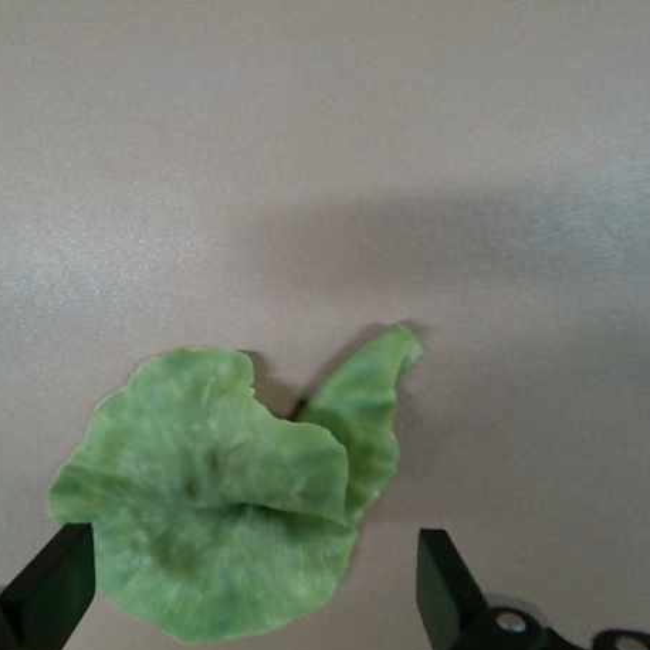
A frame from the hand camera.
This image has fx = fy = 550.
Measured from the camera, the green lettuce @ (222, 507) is 19.7 cm away.
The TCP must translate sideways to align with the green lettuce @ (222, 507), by 1.4 cm left.
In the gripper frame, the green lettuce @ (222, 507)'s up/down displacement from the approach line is 0.2 cm up.
